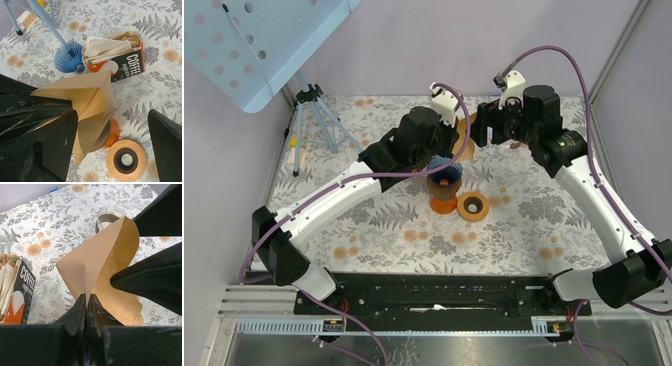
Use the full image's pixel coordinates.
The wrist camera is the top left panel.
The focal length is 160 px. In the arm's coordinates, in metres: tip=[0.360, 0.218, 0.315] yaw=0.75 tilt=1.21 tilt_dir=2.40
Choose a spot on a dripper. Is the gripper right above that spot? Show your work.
Dripper: pixel (115, 133)
Going straight down, the gripper lands at: (139, 136)
Gap right in the image ~ -0.063 m
Gap up in the image ~ 0.010 m
Image right, in the arm's axes = (cos(yaw), sin(yaw)) = (cos(0.75), sin(0.75)) = (0.732, 0.682)
Image up, in the arm's axes = (-sin(yaw), cos(yaw)) = (-0.682, 0.732)
Move = gap right * image right + gap up * image up = -0.063 * (0.732, 0.682) + 0.010 * (-0.682, 0.732) = (-0.053, -0.036) m
Target = tip + move = (0.360, 0.218) + (-0.053, -0.036) = (0.307, 0.182) m
Length of the move = sqrt((-0.053)**2 + (-0.036)**2) = 0.064 m
Lined up (within 0.02 m)? 0.064 >= 0.02, so no
